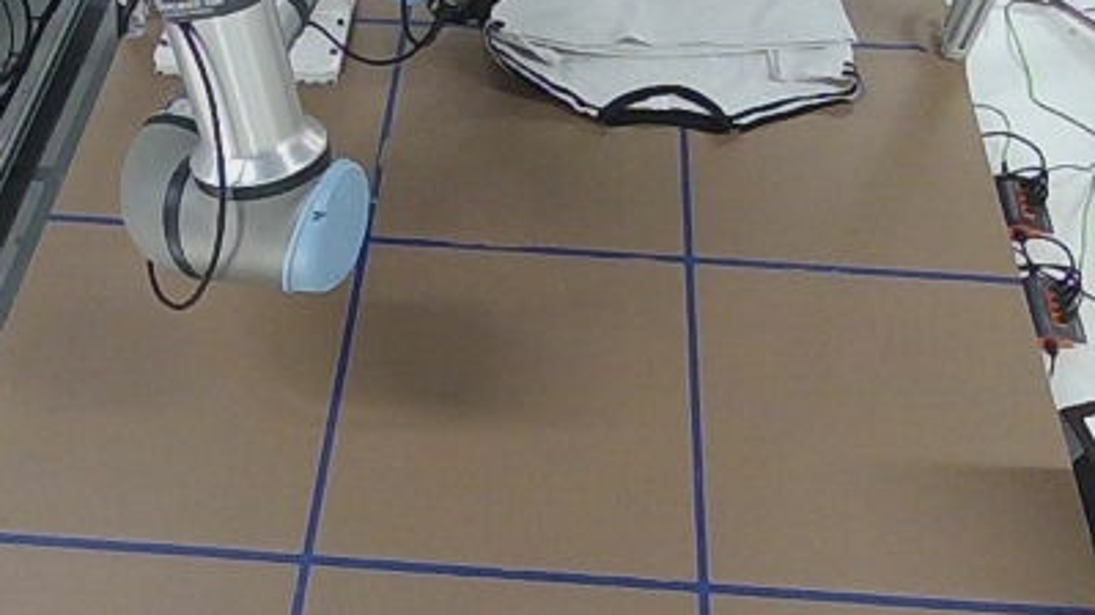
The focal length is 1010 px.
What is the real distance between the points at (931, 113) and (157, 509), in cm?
110.3
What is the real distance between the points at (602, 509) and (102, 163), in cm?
77.9
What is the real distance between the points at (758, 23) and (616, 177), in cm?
36.8
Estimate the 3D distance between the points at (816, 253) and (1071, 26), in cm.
75.4
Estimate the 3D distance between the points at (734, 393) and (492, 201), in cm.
38.8
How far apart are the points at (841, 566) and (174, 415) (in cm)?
72.3
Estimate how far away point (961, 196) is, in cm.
129.9
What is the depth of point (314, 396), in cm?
112.9
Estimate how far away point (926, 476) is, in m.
1.07
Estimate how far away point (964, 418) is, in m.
1.11
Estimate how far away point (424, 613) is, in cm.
99.3
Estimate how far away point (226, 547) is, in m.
1.03
